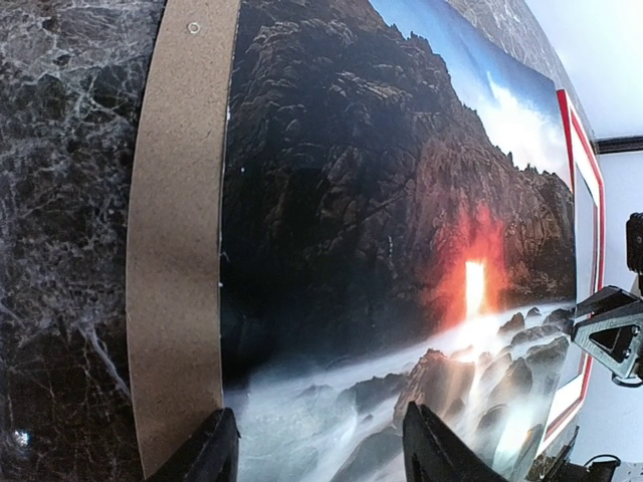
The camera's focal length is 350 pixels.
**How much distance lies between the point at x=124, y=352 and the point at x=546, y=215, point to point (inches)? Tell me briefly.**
I'd say 12 in.

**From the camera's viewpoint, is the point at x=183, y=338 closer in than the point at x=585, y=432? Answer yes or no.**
Yes

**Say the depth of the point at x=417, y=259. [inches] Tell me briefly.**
Around 6 in.

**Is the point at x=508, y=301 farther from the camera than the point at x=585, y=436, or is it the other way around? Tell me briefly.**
It's the point at x=585, y=436.

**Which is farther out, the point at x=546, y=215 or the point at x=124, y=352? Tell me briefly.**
The point at x=546, y=215, I'd say.

